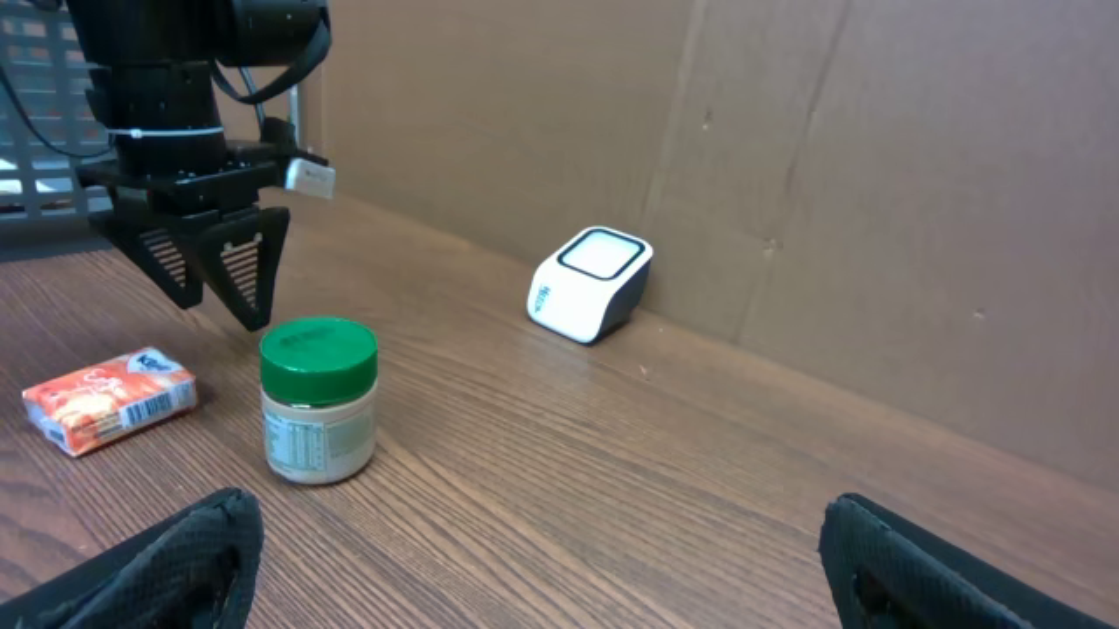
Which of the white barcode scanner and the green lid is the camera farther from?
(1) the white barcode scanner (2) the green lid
1
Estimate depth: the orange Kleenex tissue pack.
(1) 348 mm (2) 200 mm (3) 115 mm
1
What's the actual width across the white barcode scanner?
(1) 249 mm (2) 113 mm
2
